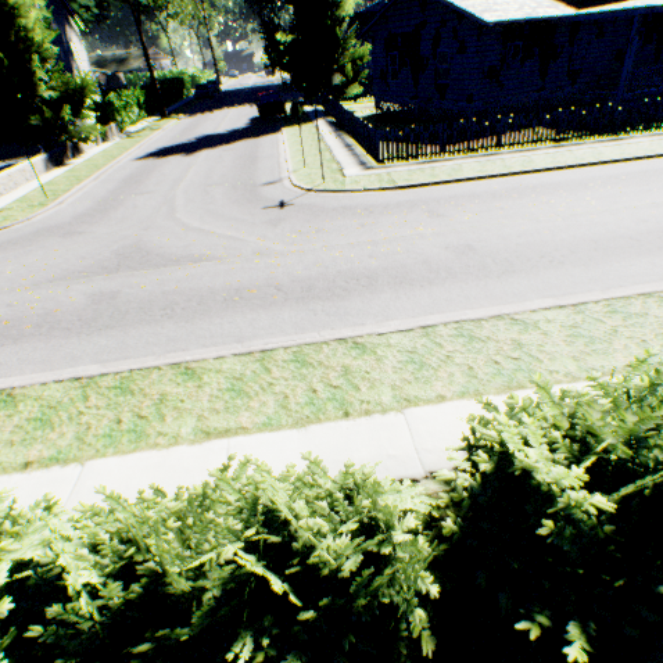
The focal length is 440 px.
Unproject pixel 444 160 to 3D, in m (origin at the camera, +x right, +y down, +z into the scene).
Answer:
(4.49, -6.64, 17.80)

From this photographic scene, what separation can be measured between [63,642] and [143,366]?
4594 mm

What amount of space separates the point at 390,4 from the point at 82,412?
29860 millimetres

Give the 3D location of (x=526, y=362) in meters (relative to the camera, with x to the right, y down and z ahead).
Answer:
(2.82, 0.47, 6.25)

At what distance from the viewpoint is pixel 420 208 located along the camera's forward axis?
13180mm

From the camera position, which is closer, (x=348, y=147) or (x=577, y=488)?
(x=577, y=488)

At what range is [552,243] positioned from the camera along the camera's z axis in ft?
33.0

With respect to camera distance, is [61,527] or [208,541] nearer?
[208,541]

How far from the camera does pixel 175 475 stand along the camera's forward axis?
17.0 feet

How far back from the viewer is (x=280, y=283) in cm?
969

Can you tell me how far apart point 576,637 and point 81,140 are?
3152 cm

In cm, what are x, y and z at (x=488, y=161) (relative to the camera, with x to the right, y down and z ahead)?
(594, -629, 1689)

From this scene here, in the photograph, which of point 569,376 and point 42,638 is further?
point 569,376

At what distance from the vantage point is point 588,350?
6.34 metres

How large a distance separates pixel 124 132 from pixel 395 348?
36.4 m

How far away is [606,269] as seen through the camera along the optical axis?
8.69 metres

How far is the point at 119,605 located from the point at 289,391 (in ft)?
11.2

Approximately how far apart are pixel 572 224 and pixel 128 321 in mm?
10430

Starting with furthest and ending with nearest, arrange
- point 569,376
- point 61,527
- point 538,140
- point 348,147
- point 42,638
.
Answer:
1. point 348,147
2. point 538,140
3. point 569,376
4. point 61,527
5. point 42,638

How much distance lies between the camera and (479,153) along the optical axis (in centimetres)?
1824

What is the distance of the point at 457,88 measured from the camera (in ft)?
82.1

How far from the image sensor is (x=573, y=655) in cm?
273

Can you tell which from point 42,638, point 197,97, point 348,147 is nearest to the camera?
point 42,638
